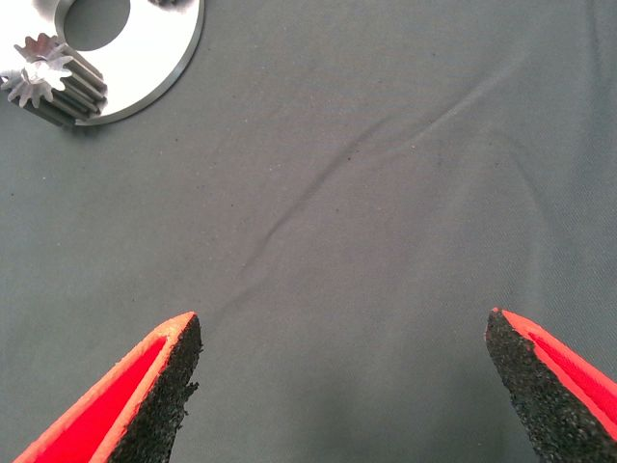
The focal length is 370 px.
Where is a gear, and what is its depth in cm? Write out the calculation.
Pixel: (59, 86)
Opposite edges: (38, 115), (73, 50)
Apparent size = √((73 − 38)² + (115 − 50)²) = 74 px
Physical size ≈ 3.8 cm
Depth = focal length × physical size ÷ apparent size = 370 × 3.8 ÷ 74 = 19.0 cm
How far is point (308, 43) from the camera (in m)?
0.209
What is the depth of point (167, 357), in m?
0.077
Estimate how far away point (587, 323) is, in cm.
17.3
